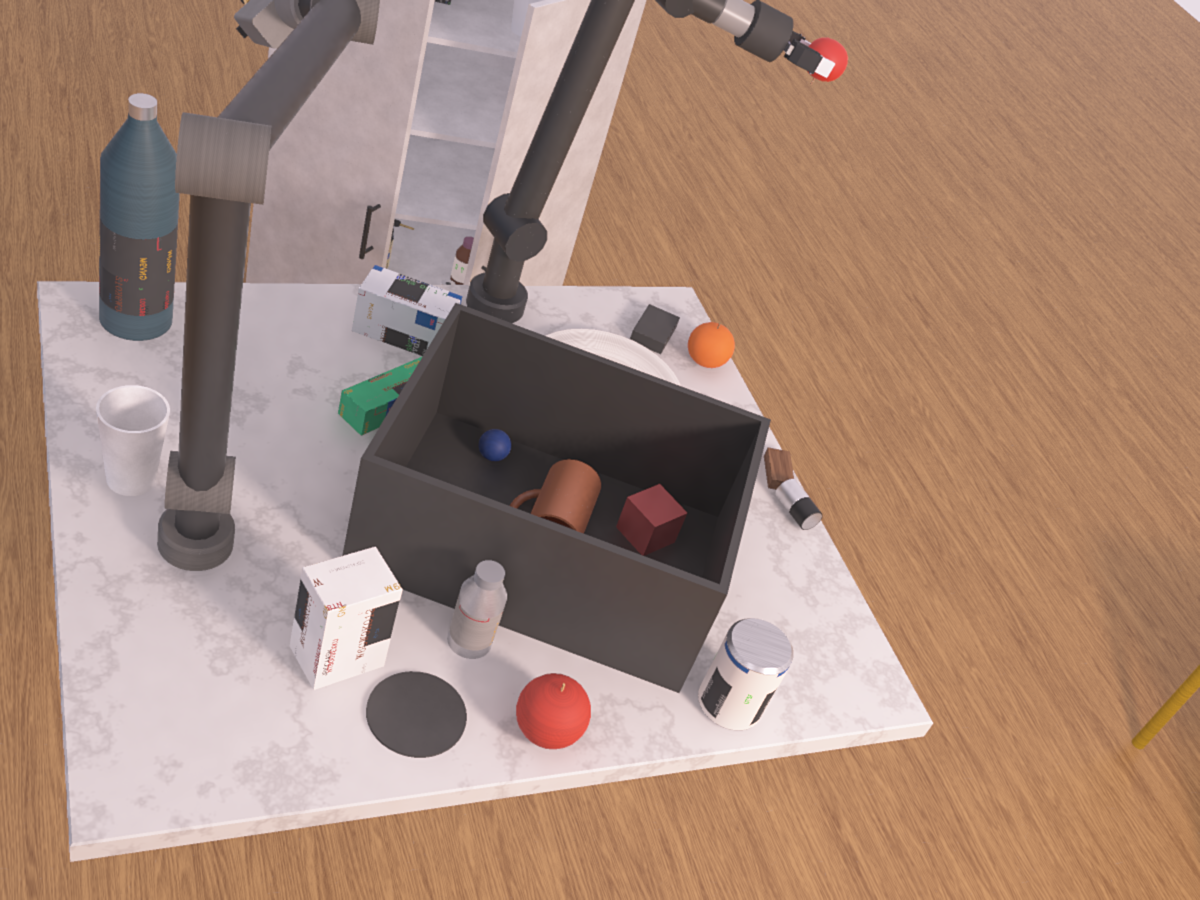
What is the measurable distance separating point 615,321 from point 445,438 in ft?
1.264

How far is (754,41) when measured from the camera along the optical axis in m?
1.826

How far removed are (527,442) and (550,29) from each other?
96.5 centimetres

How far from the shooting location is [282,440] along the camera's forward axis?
1.615 meters

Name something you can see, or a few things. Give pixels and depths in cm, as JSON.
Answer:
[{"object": "can", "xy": [745, 674], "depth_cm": 140.8}, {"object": "block", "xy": [777, 467], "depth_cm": 178.5}]

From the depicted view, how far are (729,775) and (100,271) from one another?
1465 millimetres

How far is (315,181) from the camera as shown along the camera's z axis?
2.611 metres

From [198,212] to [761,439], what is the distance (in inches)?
29.09

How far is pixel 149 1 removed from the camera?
3.978 m

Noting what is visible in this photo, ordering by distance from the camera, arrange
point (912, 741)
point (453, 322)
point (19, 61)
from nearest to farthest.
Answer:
point (453, 322), point (912, 741), point (19, 61)

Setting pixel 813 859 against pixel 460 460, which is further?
pixel 813 859

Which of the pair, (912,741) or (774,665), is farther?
(912,741)

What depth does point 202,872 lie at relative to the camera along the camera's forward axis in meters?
2.117

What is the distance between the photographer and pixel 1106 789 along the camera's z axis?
271.7 centimetres

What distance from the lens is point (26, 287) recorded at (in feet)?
9.741

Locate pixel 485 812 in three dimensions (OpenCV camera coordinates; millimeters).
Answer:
(-196, 621, 2321)

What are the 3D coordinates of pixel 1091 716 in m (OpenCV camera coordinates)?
(1.035, 0.561, 2.853)

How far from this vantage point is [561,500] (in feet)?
5.121
